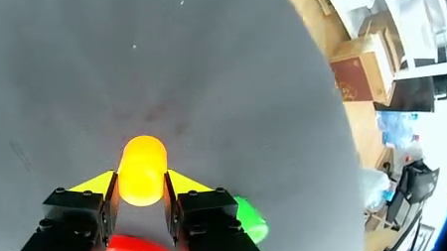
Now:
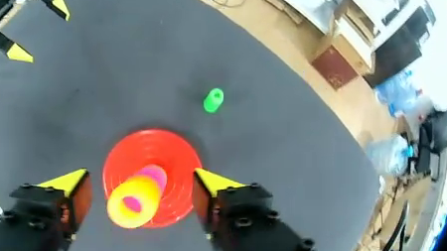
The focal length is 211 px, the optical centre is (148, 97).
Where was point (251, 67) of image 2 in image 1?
[317, 144]
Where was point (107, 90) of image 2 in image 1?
[37, 150]
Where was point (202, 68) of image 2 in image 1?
[240, 139]
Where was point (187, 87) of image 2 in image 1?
[199, 177]
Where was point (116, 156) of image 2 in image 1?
out of view
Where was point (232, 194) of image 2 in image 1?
on the gripper
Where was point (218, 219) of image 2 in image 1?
on the gripper
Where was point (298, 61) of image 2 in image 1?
hidden
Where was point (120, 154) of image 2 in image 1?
out of view
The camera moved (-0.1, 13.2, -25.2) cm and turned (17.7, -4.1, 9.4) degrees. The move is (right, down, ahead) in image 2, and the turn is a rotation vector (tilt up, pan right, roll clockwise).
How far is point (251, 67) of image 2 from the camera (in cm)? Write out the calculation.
Same point in image 1: (317, 144)
Lens distortion: too large to triangulate
Depth: about 39.5 cm
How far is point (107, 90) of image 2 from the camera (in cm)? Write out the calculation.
Same point in image 1: (37, 150)
Lens distortion: too large to triangulate
Depth: about 40.8 cm
